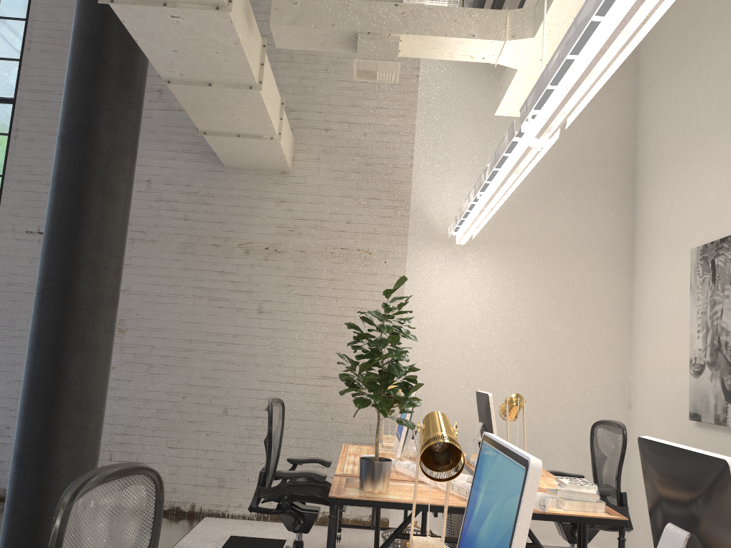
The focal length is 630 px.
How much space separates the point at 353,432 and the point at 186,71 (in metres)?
3.13

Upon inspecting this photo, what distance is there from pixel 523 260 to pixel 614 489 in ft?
6.78

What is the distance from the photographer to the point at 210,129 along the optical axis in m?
4.72

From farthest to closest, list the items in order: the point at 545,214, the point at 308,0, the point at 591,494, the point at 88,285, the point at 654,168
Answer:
1. the point at 545,214
2. the point at 654,168
3. the point at 88,285
4. the point at 308,0
5. the point at 591,494

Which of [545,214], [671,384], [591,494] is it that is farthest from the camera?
[545,214]

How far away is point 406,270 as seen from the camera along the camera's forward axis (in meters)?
5.53

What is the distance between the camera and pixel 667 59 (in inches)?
203

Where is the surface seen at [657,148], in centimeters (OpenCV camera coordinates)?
(241, -111, 521)

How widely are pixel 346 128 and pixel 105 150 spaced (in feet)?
7.20

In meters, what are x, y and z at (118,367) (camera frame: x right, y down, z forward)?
(-2.11, 0.71, 5.43)

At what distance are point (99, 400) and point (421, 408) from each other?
255 cm

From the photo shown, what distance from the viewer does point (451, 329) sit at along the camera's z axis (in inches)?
215

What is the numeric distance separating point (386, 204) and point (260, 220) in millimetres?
1125

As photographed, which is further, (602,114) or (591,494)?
(602,114)

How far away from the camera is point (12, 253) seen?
5.55 m

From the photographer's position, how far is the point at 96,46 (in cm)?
428

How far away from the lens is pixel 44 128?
5693 mm

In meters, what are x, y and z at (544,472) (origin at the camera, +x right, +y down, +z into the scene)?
(1.17, 1.23, 4.14)

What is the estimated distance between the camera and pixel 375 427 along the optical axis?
5.36 m

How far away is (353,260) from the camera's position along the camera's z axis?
5538 mm

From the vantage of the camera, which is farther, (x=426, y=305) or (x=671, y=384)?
(x=426, y=305)

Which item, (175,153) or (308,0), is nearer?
(308,0)

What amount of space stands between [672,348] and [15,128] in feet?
19.1
